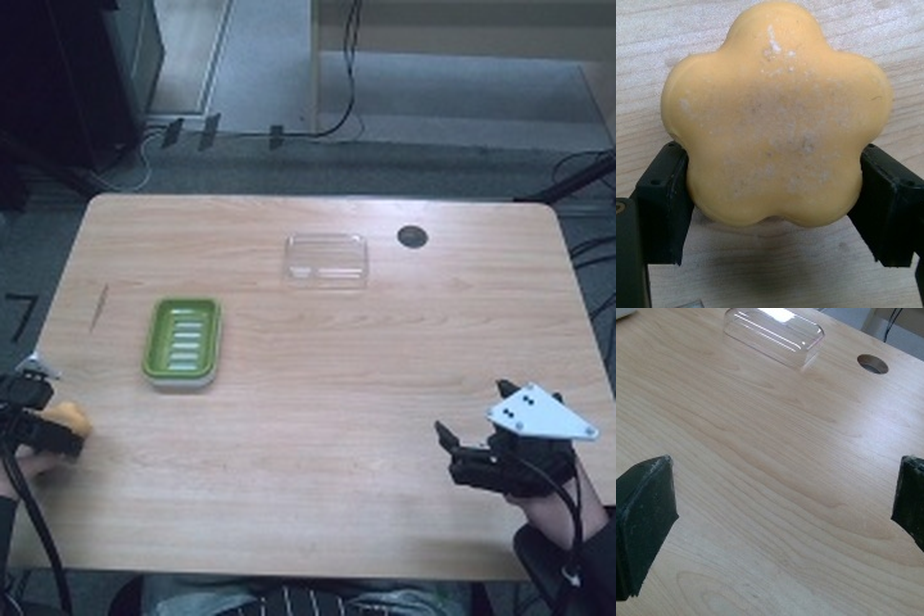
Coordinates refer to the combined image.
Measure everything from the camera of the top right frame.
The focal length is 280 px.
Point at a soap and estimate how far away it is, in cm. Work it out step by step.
Position in the image: (777, 118)
Endpoints: (686, 58), (859, 193)
Apparent size = √((859 − 686)² + (193 − 58)²) = 219 px
Physical size ≈ 6.0 cm
Distance from the camera = focal length × physical size / apparent size = 280 × 6.0 / 219 = 7.7 cm
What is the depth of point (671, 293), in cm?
11.5
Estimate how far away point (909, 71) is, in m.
0.100
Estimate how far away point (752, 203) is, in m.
0.076
